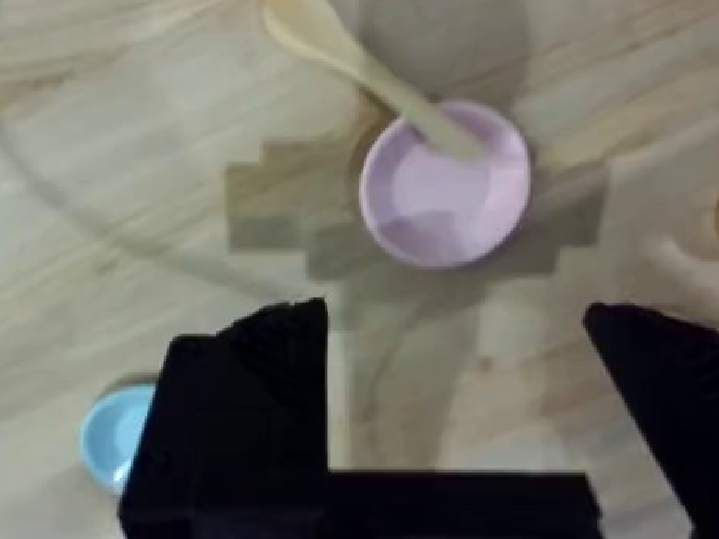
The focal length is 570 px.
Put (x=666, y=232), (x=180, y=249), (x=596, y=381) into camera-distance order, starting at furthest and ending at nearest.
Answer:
(x=596, y=381)
(x=666, y=232)
(x=180, y=249)

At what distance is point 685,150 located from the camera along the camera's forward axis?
285 millimetres

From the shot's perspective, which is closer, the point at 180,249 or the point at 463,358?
the point at 180,249

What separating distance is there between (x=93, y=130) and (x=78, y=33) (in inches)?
1.56

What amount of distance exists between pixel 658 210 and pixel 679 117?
1.79 inches

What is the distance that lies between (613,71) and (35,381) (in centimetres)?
32.6

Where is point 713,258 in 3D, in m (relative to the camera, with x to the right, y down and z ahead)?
(0.187, -0.006, 0.312)

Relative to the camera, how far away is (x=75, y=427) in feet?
1.014

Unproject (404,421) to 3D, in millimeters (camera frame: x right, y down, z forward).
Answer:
(26, 88, 332)

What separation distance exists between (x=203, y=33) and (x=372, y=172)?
0.307 feet

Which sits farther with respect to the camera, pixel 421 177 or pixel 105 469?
pixel 105 469

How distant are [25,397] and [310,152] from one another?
0.203 metres

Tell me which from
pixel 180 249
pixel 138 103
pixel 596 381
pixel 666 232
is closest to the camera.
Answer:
pixel 138 103

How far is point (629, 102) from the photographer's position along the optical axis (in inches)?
10.73

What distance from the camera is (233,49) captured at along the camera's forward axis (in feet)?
0.796

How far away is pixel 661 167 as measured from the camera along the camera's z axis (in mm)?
288

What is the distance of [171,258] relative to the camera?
27.6 centimetres

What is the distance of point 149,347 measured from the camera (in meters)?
0.294

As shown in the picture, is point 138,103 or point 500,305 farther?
point 500,305

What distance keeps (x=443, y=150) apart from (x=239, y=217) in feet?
0.329

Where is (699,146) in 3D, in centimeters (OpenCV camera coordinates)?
(16.4, -6.0, 28.5)

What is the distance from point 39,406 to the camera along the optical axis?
0.988 feet

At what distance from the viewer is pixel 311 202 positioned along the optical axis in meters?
0.274
